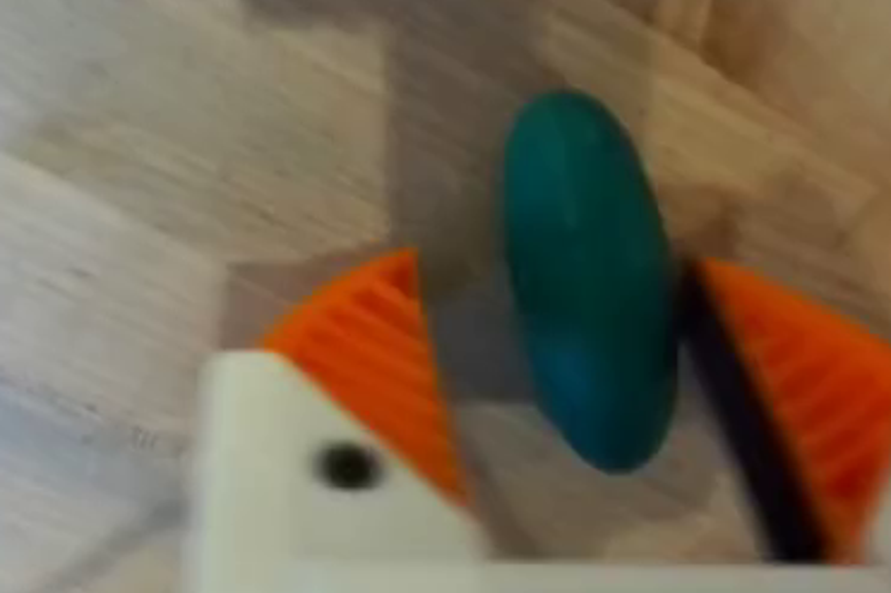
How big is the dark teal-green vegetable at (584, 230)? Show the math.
Real size ≈ 9.1 cm
Edge pixels: (557, 91), (631, 466)
Size in pixels = sqrt((631 - 557)^2 + (466 - 91)^2) = 382 px
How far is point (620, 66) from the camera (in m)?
0.191
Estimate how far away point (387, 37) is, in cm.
18.4
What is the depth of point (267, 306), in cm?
19.9
